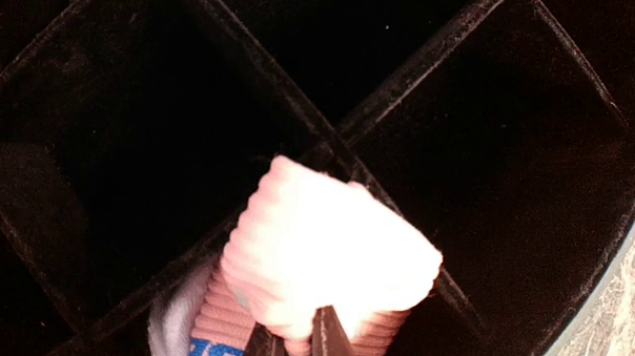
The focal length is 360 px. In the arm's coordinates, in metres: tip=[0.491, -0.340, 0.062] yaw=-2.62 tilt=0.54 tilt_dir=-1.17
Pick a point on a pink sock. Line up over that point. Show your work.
Pink sock: at (325, 265)
Spot straight below the gripper: (297, 316)
Error right in the image ≈ 0.003 m
Error up in the image ≈ 0.021 m
Image right, in the arm's axes = (cos(yaw), sin(yaw)) = (cos(-2.62), sin(-2.62)) = (-0.867, -0.498)
Image up, in the arm's axes = (-sin(yaw), cos(yaw)) = (0.498, -0.867)
Move = error right × image right + error up × image up = 0.003 × (-0.867, -0.498) + 0.021 × (0.498, -0.867) = (0.008, -0.020) m
New position = tip + move = (0.491, -0.340) + (0.008, -0.020) = (0.499, -0.360) m
Length of the move = √(0.008² + (-0.020)²) = 0.022 m
Already lined up (within 0.02 m)? 0.022 ≥ 0.02, so no
